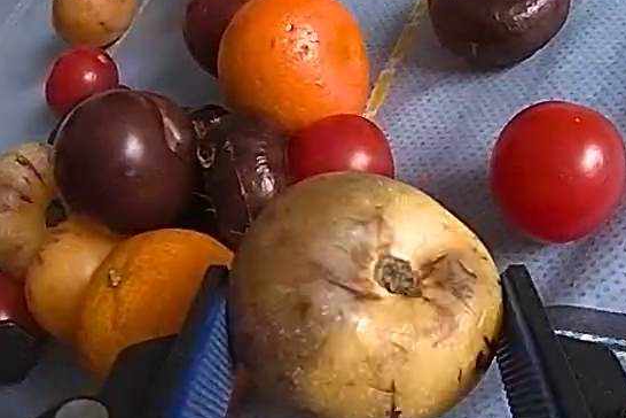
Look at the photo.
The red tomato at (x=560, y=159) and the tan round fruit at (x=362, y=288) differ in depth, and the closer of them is the tan round fruit.
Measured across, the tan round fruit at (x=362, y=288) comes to 44 millimeters.
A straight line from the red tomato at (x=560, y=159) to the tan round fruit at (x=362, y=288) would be 58 millimeters long.
